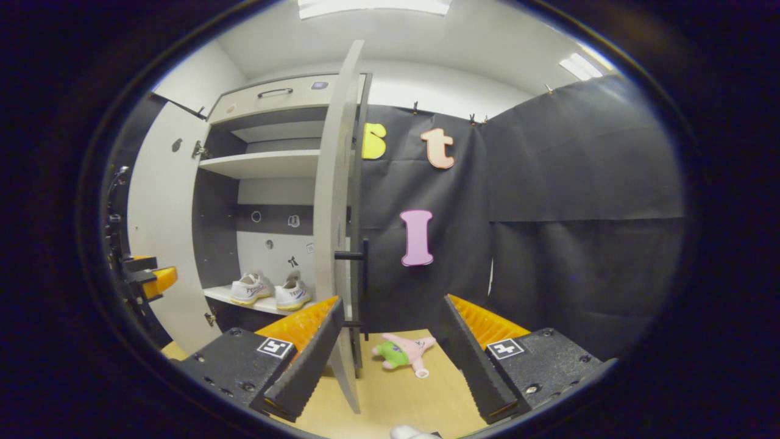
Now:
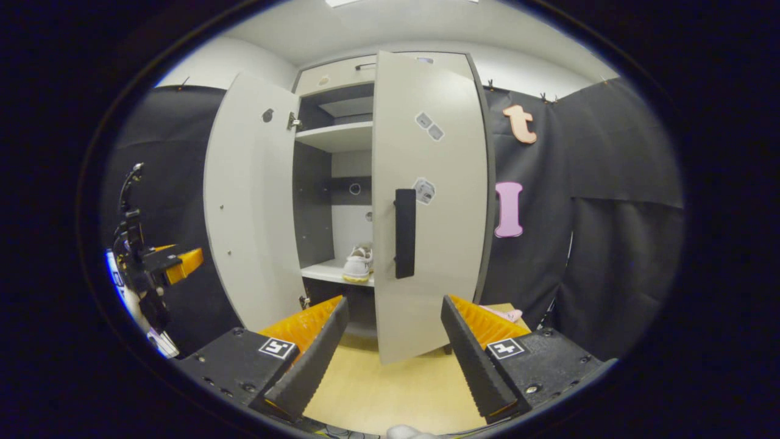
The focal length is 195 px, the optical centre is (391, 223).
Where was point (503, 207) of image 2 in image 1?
[409, 236]
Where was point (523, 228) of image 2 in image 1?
[433, 256]
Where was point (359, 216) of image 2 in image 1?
[259, 243]
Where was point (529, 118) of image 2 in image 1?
[449, 142]
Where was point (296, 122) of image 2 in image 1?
[201, 150]
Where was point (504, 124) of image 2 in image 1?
[419, 149]
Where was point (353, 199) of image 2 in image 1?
[255, 226]
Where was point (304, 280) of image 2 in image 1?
[208, 299]
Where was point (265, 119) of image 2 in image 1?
[174, 149]
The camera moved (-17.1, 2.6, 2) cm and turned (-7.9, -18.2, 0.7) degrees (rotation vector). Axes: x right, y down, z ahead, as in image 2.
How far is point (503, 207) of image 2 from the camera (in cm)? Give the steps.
In image 1: (409, 236)
Lens distortion: too large to triangulate
Depth ~ 87.8 cm
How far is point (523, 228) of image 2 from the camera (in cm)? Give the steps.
In image 1: (433, 256)
Lens distortion: too large to triangulate
Depth ~ 86.8 cm
